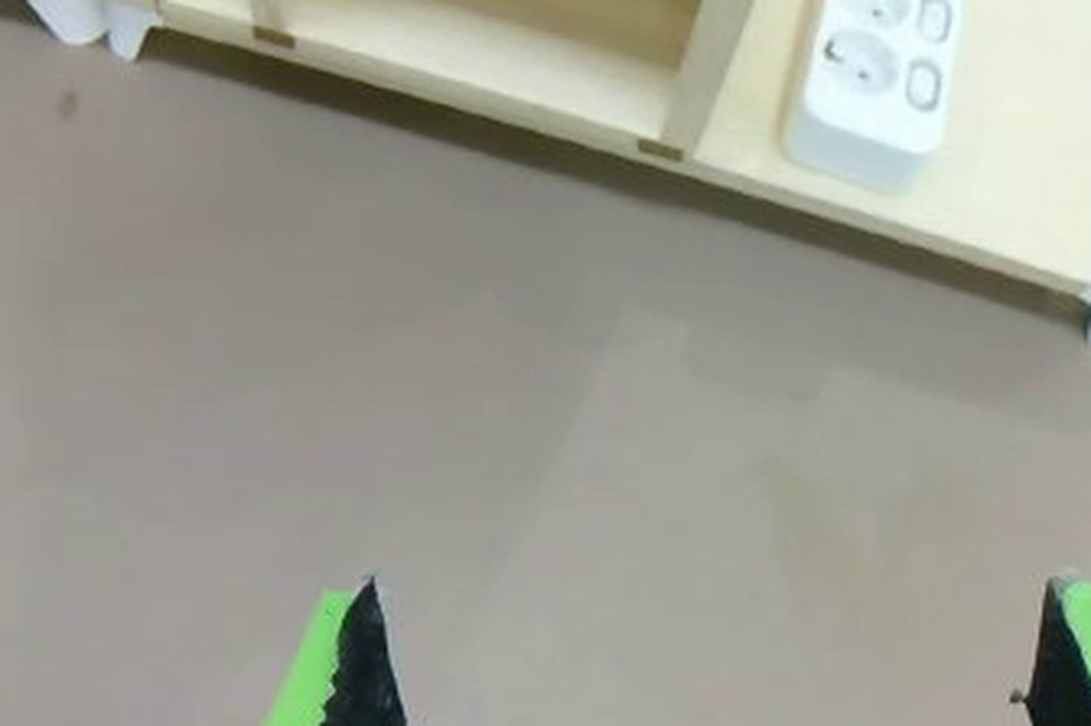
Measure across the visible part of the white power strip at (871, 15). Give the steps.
Real size: about 6.9 cm
Opposite edges: (823, 3), (958, 38)
Size in pixels = sqrt((958 - 823)^2 + (38 - 3)^2) = 139 px
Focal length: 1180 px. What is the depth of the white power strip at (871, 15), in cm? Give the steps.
Distance = focal length * real size / size in pixels = 1180 * 6.9 / 139 = 58.6 cm
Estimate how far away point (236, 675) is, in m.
0.469
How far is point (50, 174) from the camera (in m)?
0.539
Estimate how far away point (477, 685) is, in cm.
48.8
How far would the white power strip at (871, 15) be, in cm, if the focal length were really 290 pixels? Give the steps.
Distance = focal length * real size / size in pixels = 290 * 6.9 / 139 = 14.4 cm
